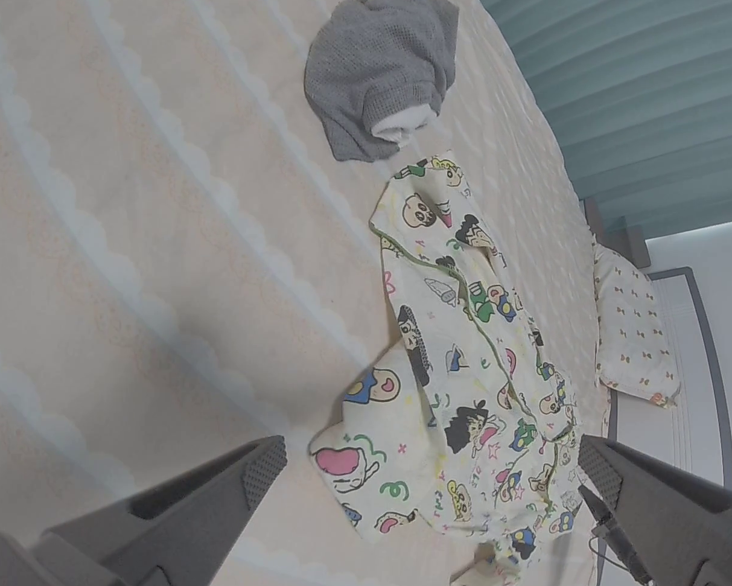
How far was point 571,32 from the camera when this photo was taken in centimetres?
85.5

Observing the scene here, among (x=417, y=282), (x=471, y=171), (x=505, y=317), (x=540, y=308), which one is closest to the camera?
(x=417, y=282)

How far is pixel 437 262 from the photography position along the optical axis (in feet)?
1.011

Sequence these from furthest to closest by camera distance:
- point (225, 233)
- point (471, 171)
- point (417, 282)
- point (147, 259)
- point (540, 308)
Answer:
point (540, 308) → point (471, 171) → point (417, 282) → point (225, 233) → point (147, 259)

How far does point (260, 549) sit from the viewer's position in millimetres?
155

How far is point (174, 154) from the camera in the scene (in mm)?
170

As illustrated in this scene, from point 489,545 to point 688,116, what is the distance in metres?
1.744

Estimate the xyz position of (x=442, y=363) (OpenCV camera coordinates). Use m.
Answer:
(0.067, 0.064, 0.270)

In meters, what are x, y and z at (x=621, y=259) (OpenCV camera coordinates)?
(1.081, -0.141, 1.047)

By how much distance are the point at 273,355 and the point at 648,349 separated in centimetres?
126.0

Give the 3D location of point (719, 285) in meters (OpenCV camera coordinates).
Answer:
(1.581, -0.026, 0.853)

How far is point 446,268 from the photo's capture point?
313 millimetres

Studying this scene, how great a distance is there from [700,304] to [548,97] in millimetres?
1188

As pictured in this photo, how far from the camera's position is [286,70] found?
233 millimetres

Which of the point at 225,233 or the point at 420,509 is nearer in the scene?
the point at 225,233

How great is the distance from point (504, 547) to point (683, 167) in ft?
5.835

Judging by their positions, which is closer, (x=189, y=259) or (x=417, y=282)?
(x=189, y=259)

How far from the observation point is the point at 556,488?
15.76 inches

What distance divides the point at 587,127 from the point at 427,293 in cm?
149.0

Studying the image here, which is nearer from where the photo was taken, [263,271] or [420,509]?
[263,271]

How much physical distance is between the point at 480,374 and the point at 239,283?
251 mm

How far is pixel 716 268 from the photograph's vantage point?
0.899 m

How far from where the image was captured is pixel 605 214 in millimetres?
1387
